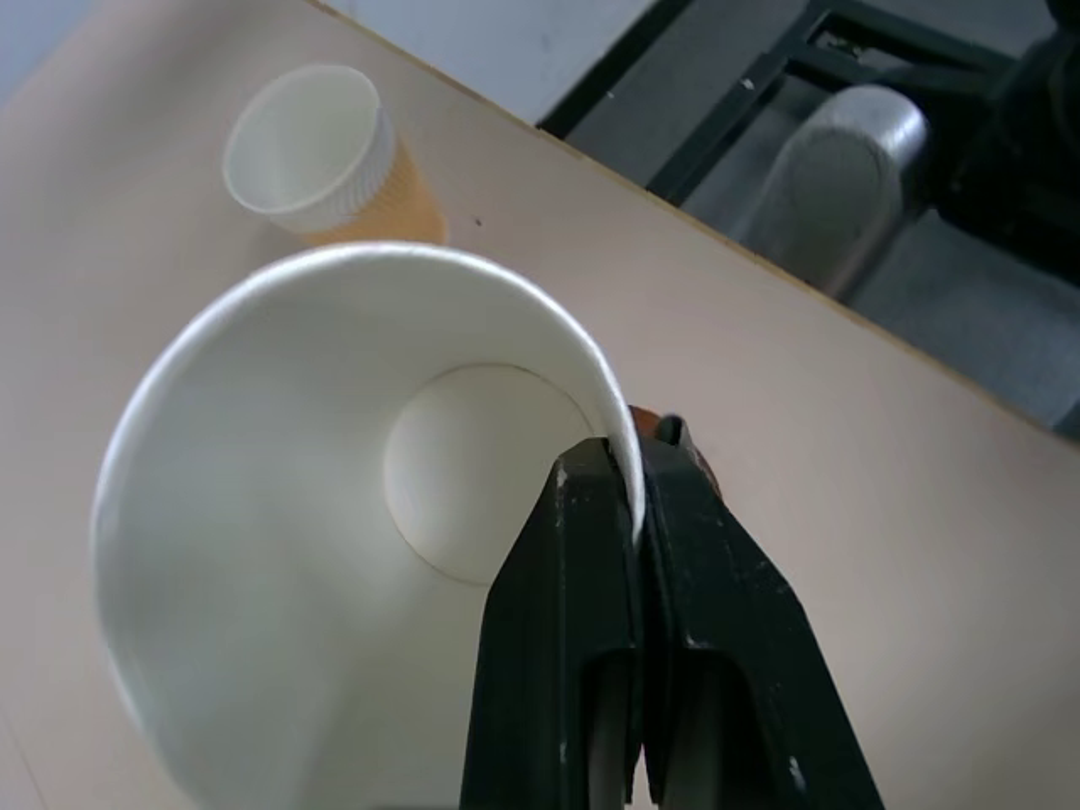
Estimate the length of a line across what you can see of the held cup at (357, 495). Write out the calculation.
Real size: about 7.1 cm
Edge pixels: (178, 778), (502, 268)
Apparent size = sqrt((502 - 178)^2 + (778 - 268)^2) = 604 px
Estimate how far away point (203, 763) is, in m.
0.08
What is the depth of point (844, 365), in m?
0.26
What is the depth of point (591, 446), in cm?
8.2
